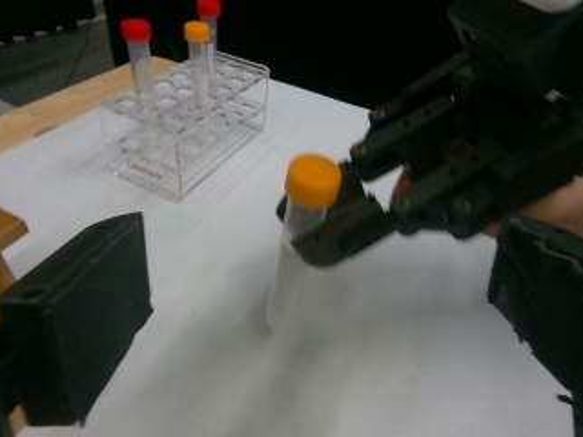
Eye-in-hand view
### The surface at (x=279, y=390) or the surface at (x=53, y=223), farther from camera?
the surface at (x=53, y=223)

### Tell me if the surface at (x=547, y=37) is nearer to the camera than 30 centimetres. Answer yes or no.
yes

### Quick one: depth of the surface at (x=467, y=193) in centimeters? No need to be exact. Write numbers in words.
fifteen centimetres

### Using depth, how far is the surface at (x=436, y=365) from the surface at (x=53, y=223) in centimeters? No need to be exact. Write numbers in words.
thirty centimetres

### The surface at (x=394, y=157) — depth in centimeters? No need to be exact. Write numbers in words.
twenty centimetres

